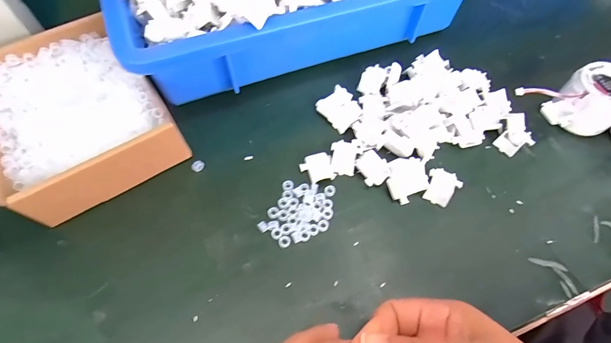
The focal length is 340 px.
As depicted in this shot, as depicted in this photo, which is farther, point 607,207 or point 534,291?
point 607,207

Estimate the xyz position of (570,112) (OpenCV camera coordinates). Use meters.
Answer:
(0.266, -0.060, 0.331)

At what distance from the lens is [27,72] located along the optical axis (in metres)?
0.338

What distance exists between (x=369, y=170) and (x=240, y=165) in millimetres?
123

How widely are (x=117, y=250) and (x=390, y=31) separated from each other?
1.135ft

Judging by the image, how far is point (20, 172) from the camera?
28.6cm

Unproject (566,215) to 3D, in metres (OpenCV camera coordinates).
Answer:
(0.241, 0.041, 0.304)

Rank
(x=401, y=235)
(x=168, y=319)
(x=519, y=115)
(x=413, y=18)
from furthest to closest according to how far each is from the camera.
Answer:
(x=413, y=18) > (x=519, y=115) > (x=401, y=235) > (x=168, y=319)

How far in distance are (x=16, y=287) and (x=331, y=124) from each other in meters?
0.299

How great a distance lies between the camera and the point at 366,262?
286 millimetres

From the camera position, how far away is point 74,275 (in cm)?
28.7

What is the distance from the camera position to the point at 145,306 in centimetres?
27.1

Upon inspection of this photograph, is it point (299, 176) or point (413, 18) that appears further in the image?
point (413, 18)

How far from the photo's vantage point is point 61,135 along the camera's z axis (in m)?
0.312

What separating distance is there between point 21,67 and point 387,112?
351 millimetres

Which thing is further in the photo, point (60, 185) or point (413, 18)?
point (413, 18)

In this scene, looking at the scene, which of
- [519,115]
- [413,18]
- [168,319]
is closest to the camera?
[168,319]

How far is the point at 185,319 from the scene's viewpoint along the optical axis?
0.873ft

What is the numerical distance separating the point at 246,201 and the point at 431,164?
0.176 m

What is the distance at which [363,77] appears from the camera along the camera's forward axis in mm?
369

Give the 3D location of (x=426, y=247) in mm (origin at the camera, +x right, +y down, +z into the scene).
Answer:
(106, 66, 295)

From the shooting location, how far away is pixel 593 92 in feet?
1.001

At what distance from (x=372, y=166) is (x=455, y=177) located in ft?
0.249
